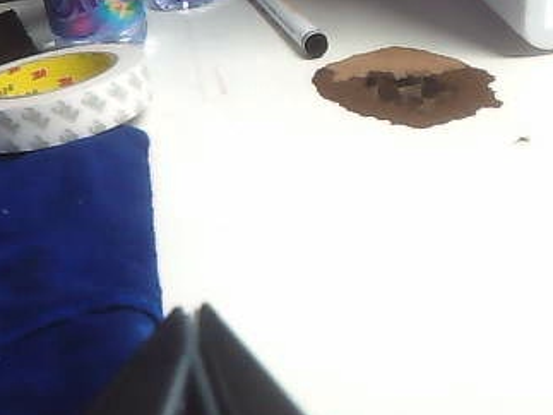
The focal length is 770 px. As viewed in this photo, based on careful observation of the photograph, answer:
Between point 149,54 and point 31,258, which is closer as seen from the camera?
point 31,258

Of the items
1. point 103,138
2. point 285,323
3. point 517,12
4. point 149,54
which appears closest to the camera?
point 285,323

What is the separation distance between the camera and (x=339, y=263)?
34.6cm

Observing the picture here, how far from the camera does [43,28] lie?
0.576 meters

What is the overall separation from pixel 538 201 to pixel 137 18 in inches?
11.66

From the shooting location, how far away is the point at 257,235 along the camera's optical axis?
365 mm

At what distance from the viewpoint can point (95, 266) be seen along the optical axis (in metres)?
0.336

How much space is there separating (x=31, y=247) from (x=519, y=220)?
0.218m

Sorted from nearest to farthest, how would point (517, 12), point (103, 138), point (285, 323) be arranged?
1. point (285, 323)
2. point (103, 138)
3. point (517, 12)

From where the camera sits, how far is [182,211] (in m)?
0.386

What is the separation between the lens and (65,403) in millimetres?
287

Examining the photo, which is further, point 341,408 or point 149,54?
point 149,54

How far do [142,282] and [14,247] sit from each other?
0.069m

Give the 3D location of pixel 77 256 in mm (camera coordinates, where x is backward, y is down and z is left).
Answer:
(-342, 22, 88)

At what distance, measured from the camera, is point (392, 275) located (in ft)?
1.108

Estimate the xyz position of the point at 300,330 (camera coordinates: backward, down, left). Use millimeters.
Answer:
(-319, 49, -9)

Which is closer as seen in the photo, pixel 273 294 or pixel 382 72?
pixel 273 294

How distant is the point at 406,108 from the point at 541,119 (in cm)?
6.8

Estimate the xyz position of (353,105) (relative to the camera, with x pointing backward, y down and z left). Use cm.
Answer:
(-44.7, -5.8, -4.4)

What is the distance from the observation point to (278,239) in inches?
14.27

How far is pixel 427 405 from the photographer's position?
28.9 cm

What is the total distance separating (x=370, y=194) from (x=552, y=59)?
0.161 meters

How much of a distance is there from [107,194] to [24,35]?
0.801 feet
